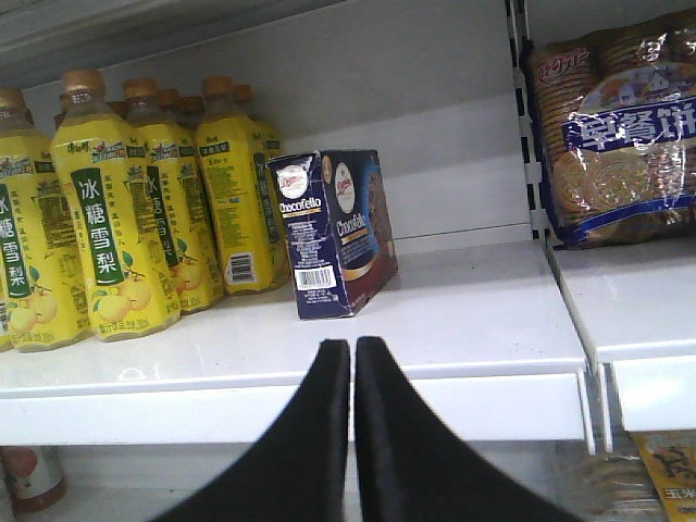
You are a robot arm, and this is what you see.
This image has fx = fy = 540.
> the depth at the spot at pixel <324, 435>?
a: 7.7cm b: 16.9cm c: 3.5cm d: 1.6cm
a
> For my depth test, please say which of the spot at pixel <135, 259> and the spot at pixel <71, 451> is the farther object.
a: the spot at pixel <71, 451> b: the spot at pixel <135, 259>
a
> Need depth of the spot at pixel <268, 182> from the camera.
a: 110.4cm b: 218.8cm c: 28.1cm d: 55.7cm
d
> Could you estimate how far the spot at pixel <624, 385> is from the camera?
a: 16.0cm b: 22.5cm
b
